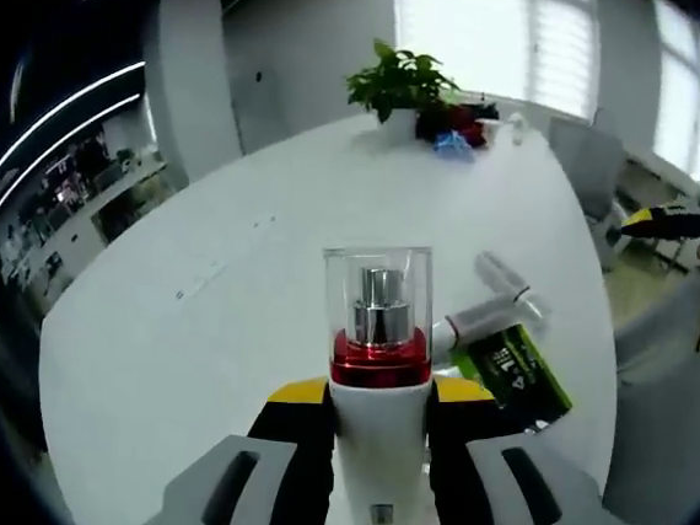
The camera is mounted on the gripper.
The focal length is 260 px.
**Question:** Can you tell if point (435, 304) is closer to the camera than point (575, 406)?
A: No
B: Yes
**Answer:** A

**Question:** I'm trying to tell which is farther from the camera, point (256, 234) or point (480, 271).
A: point (480, 271)
B: point (256, 234)
**Answer:** B

**Question:** What depth would a depth sensor at the camera report for point (385, 202)?
A: 19.4 inches
B: 9.7 inches
**Answer:** A

**Question:** Seen from the camera, which is farther off, point (328, 89) or point (416, 218)?
A: point (328, 89)
B: point (416, 218)
**Answer:** A

